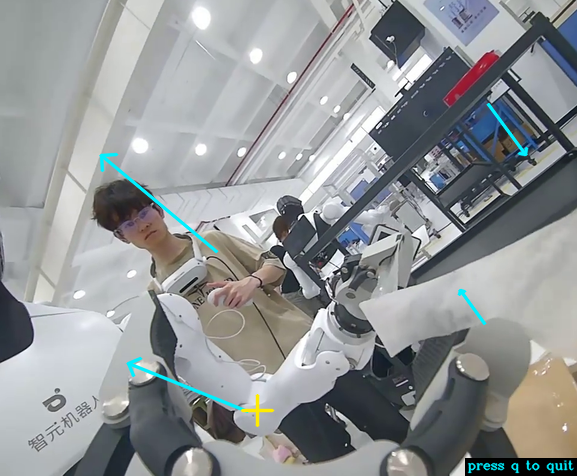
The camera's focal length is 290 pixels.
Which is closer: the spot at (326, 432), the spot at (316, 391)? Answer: The spot at (316, 391)
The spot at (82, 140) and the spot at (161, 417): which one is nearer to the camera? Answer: The spot at (161, 417)
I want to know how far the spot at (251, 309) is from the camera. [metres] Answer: About 0.874 m
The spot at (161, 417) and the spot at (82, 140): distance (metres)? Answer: About 4.192 m
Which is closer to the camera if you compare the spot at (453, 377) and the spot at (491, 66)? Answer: The spot at (453, 377)
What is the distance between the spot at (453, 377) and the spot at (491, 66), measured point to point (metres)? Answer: About 0.746 m
